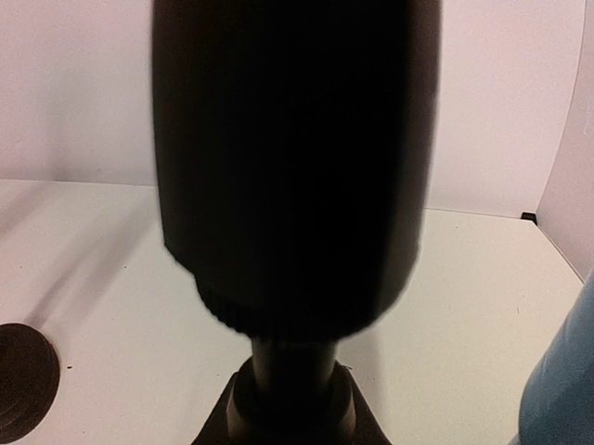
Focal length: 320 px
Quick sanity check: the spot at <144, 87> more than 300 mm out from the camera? yes
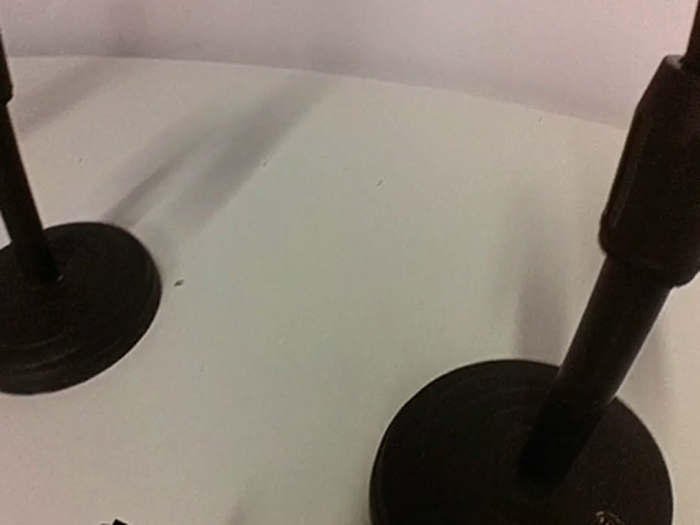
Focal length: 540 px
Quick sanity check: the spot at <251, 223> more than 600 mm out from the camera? no
